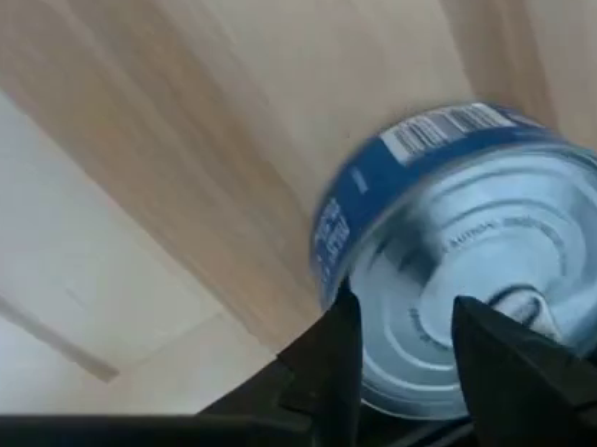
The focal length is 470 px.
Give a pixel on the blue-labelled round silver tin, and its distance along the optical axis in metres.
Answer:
(478, 250), 0.111 metres

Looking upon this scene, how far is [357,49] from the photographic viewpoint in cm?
10.4

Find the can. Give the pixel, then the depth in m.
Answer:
[505,265], 0.114 m

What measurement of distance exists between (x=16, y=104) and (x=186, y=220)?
4.1 cm

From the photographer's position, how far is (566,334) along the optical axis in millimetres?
130

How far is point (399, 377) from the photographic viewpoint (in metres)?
0.127

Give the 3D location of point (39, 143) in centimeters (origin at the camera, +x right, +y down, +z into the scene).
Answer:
(-5.3, -1.7, 10.7)

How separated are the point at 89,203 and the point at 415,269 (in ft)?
0.252

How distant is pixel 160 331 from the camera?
0.446ft

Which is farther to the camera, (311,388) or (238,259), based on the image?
(238,259)

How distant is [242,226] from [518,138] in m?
0.070

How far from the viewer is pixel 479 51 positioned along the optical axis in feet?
0.351

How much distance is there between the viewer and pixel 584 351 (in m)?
0.138

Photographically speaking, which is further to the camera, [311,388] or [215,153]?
[215,153]

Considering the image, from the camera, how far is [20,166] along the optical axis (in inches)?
4.30

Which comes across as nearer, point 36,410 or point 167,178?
point 167,178

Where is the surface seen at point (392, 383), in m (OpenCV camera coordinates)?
(0.026, 0.045, 0.127)

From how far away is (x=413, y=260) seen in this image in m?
0.110

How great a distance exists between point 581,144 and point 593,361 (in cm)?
7.9
